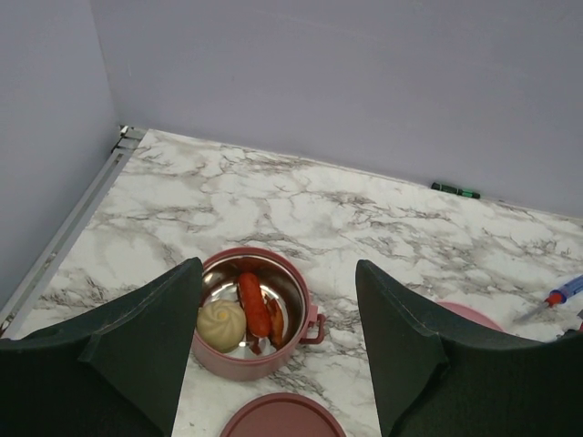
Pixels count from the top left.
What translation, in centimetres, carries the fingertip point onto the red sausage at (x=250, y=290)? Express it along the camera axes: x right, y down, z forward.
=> (-5.0, 6.8, 30.5)
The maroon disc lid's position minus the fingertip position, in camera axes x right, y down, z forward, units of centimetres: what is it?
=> (-0.6, 19.3, 24.3)
